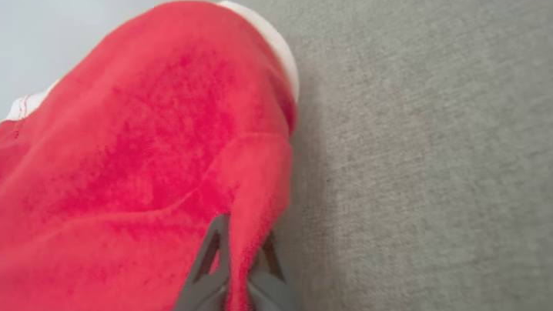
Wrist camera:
Question: What is the depth value of the point at 502,294?
[A] 147mm
[B] 253mm
[C] 85mm
Answer: [C]

Question: Looking at this photo, what's the depth of the point at 294,218?
[A] 126mm
[B] 39mm
[C] 21mm
[D] 70mm
Answer: [A]

Question: Which of the point at 80,289 and the point at 58,13 is at the greater distance from the camera?
[A] the point at 80,289
[B] the point at 58,13
Answer: [B]

Question: How far away from the viewer does the point at 308,249 sit?
[A] 253mm
[B] 117mm
Answer: [B]

Question: Along the viewing direction, how far away is the point at 26,269?
[A] 64mm
[B] 125mm
Answer: [B]

